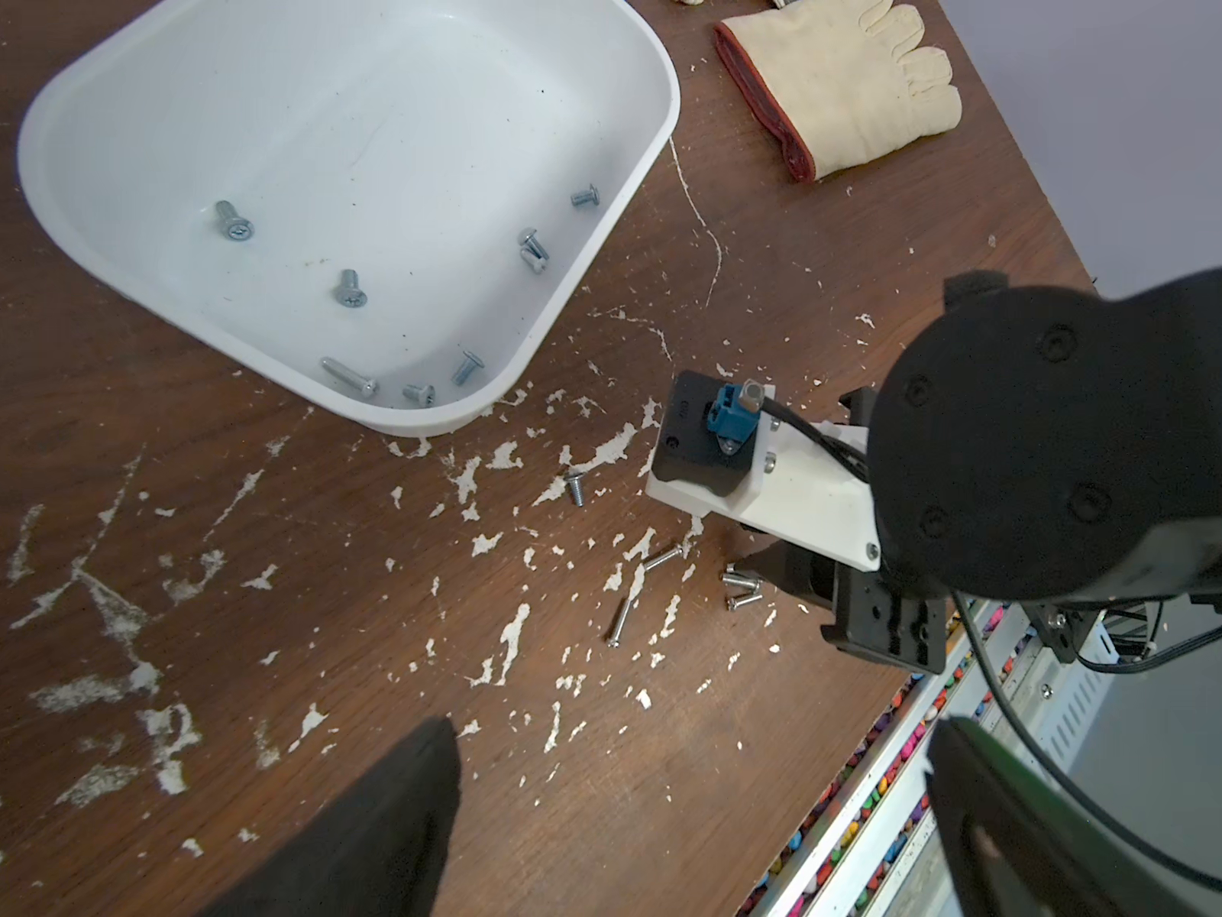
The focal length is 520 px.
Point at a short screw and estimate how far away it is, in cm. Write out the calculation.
Pixel: (338, 371)
Edges: (320, 365), (376, 392)
Size in the image = sqrt((376 - 320)^2 + (392 - 365)^2) = 62 px
True size: about 2.6 cm
Depth = focal length * true size / size in the image = 520 * 2.6 / 62 = 21.8 cm
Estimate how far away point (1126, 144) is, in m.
0.511
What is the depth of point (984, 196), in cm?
49.7
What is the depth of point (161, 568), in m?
0.196
